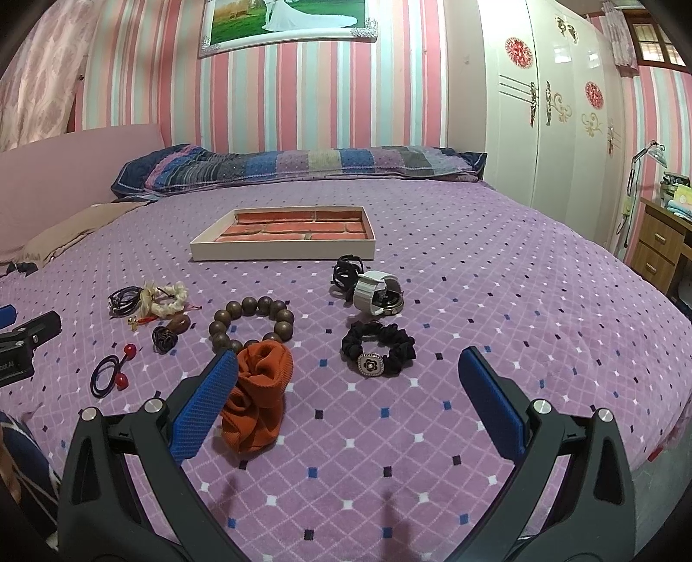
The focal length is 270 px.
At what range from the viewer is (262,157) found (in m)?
1.281

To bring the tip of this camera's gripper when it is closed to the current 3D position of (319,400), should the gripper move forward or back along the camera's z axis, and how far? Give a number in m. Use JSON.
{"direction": "forward", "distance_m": 0.073}

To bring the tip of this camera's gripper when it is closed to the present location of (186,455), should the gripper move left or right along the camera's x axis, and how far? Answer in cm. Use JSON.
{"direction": "left", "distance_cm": 5.0}

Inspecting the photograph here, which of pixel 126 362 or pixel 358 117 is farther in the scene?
pixel 358 117

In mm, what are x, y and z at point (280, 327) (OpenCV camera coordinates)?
(-64, 52, 257)

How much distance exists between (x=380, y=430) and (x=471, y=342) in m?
0.128

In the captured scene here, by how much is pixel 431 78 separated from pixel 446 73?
137mm

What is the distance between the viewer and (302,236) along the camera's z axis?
0.538 m

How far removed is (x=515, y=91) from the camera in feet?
3.398

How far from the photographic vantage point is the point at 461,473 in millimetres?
141

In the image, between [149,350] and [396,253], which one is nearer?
[149,350]

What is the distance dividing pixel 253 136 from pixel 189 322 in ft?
6.095

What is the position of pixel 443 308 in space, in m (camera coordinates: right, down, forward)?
(0.118, 0.040, 0.304)

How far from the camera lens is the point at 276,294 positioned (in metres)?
0.336

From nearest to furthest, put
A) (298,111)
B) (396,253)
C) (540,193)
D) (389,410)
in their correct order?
1. (389,410)
2. (396,253)
3. (540,193)
4. (298,111)

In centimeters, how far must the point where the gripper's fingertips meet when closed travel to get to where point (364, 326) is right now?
12.9

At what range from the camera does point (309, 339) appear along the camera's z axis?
261 millimetres

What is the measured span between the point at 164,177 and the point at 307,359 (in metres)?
1.557

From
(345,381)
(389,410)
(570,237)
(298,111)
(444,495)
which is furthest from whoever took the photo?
(298,111)

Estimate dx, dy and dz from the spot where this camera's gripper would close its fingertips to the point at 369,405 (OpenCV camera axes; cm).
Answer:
(1.8, 6.8, 6.8)

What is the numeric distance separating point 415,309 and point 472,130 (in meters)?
1.536

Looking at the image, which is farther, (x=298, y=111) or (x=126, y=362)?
(x=298, y=111)

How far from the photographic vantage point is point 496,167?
1.265 meters

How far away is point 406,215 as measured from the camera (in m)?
0.674

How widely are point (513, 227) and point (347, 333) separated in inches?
23.56

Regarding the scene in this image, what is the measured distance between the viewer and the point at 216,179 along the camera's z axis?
3.981ft

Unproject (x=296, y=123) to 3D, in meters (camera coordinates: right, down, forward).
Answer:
(-0.353, -1.091, 1.678)
